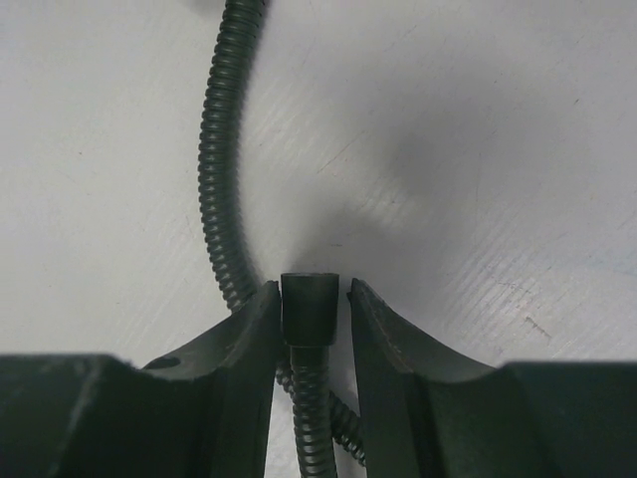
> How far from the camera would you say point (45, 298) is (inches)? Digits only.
7.5
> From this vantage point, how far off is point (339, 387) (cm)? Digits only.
15.7
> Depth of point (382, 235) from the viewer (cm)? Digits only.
14.7
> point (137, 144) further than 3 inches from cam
yes
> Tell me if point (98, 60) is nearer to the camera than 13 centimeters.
no
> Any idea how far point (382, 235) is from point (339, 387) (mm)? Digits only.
64
